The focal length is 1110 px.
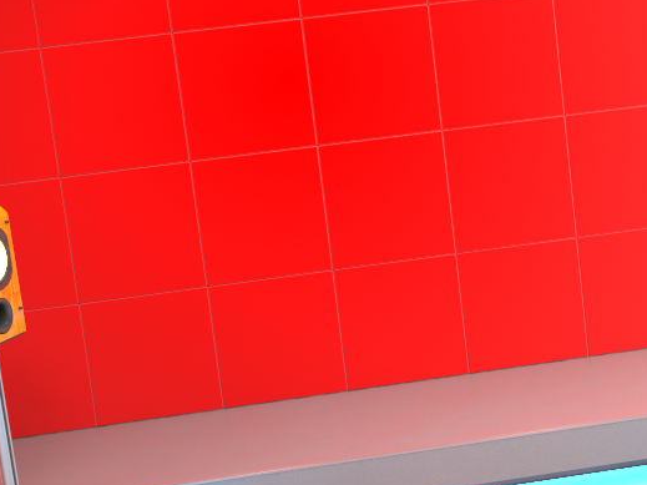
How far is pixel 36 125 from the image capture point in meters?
4.31

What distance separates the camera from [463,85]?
4339 millimetres

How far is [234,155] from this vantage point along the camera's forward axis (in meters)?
4.35

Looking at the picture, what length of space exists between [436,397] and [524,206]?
84cm

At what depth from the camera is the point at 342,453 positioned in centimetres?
379

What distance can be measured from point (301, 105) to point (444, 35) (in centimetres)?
63

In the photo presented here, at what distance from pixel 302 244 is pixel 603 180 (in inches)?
49.1

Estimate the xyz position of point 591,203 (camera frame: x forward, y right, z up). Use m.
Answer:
(4.42, 1.09, 0.16)

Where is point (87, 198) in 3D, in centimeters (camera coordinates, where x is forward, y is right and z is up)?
(436, -91, 17)

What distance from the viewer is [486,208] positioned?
4.41 meters

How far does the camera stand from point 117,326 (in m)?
4.44

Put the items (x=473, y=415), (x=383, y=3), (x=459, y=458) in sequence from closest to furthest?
(x=459, y=458) → (x=473, y=415) → (x=383, y=3)

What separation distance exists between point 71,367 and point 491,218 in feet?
5.78

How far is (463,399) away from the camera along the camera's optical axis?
4.19 meters

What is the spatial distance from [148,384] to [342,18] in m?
1.64

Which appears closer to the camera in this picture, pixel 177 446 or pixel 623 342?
pixel 177 446

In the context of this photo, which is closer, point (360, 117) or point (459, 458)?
point (459, 458)

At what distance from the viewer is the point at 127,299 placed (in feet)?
14.5

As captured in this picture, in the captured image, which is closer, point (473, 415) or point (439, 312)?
point (473, 415)

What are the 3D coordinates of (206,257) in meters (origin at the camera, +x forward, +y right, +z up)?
(4.41, -0.46, -0.06)

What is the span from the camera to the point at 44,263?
4391mm

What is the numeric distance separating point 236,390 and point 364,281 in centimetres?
67

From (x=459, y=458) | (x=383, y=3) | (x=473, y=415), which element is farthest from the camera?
(x=383, y=3)
